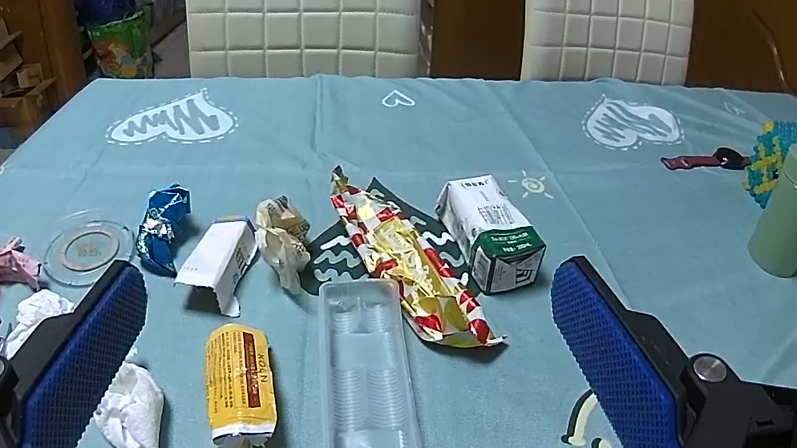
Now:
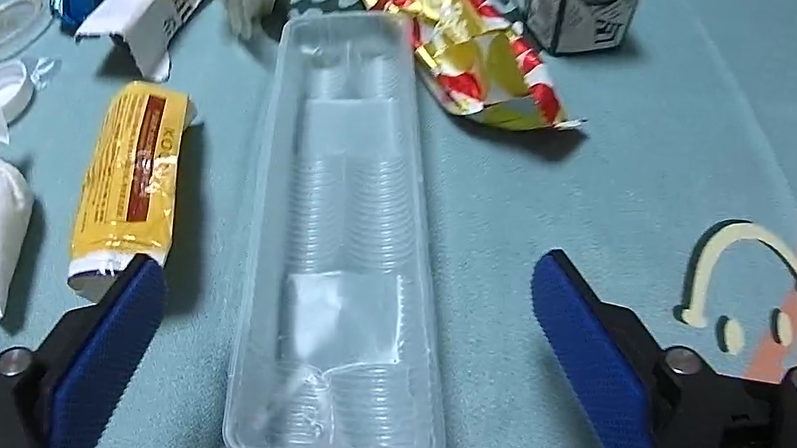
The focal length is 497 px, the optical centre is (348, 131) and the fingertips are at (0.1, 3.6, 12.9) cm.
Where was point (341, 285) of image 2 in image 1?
[367, 437]
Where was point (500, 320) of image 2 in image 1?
out of view
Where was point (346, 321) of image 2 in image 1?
out of view
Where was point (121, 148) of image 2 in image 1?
[234, 365]
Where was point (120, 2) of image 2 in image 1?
[203, 262]
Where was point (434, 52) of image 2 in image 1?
[412, 302]
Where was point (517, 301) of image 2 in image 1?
[466, 440]
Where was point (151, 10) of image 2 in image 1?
[227, 269]
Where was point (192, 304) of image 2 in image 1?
out of view
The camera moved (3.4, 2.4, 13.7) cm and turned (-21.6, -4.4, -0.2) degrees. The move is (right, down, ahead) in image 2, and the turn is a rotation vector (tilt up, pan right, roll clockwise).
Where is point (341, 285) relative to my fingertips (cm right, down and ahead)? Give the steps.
Same point in image 1: (367, 437)
Lens distortion: too large to triangulate
Depth by eye ≈ 15.1 cm
Right of the camera ≈ -0.2 cm
Down from the camera ≈ 4.9 cm
Offset = (right, down, depth) - fingertips = (-0.2, 4.9, 15.1) - (0.1, 3.6, 12.9) = (-0.3, 1.3, 2.2) cm
Between the fingers? no
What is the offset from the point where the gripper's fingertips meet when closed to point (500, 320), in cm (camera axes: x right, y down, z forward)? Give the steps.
Same point in image 1: out of view, so can't triangulate
Depth by eye ≈ 14.0 cm
Right of the camera ≈ 4.7 cm
Down from the camera ≈ 5.9 cm
Offset = (right, down, depth) - fingertips = (4.7, 5.9, 14.0) - (0.1, 3.6, 12.9) = (4.6, 2.3, 1.1) cm
Between the fingers? no
